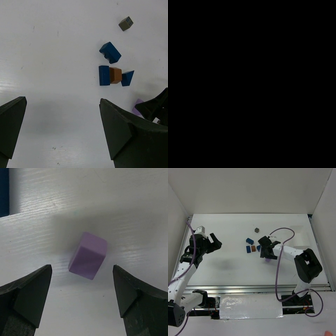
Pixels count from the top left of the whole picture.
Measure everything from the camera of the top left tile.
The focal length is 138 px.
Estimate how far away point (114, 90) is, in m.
0.437
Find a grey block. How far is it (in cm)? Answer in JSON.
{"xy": [126, 23], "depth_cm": 44.2}
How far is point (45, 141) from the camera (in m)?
0.332
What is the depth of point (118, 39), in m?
0.458
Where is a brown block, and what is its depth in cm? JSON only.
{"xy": [115, 75], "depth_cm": 41.2}
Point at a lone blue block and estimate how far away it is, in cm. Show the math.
Pixel: (110, 52)
Edges: (103, 45), (117, 61)
Span in pixels = √((117 − 103)² + (61 − 45)²) = 21 px
Physical span ≈ 6.5 cm
Depth = focal length × physical span / span in pixels = 138 × 6.5 / 21 = 42.7 cm
